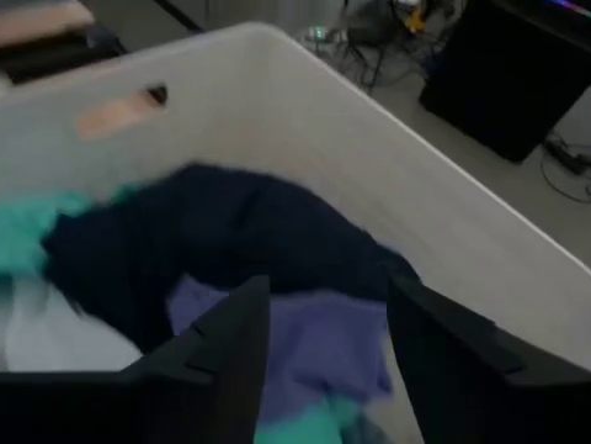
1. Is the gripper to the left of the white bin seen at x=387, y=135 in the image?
yes
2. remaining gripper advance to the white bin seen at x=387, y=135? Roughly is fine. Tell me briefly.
Around 10 inches to go.
